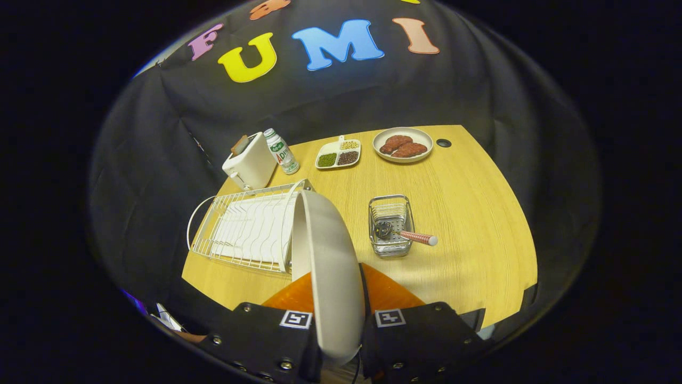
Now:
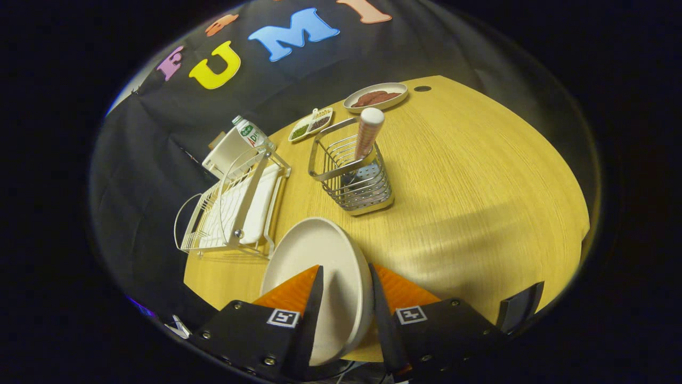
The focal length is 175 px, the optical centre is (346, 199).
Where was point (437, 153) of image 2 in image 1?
[442, 221]
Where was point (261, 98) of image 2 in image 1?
[288, 106]
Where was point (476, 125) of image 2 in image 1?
[476, 199]
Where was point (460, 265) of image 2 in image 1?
[439, 297]
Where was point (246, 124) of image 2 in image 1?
[278, 140]
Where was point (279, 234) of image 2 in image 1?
hidden
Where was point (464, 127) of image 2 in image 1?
[467, 200]
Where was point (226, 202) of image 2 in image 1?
[244, 213]
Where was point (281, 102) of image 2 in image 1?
[306, 115]
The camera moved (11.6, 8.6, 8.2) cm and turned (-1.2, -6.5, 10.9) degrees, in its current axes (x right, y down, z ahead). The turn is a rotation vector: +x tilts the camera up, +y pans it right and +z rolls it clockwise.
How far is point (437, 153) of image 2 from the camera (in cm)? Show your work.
In image 1: (442, 221)
Lens distortion: too large to triangulate
Estimated depth ≈ 23.4 cm
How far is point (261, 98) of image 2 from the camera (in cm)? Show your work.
In image 1: (288, 106)
Lens distortion: too large to triangulate
Estimated depth ≈ 62.2 cm
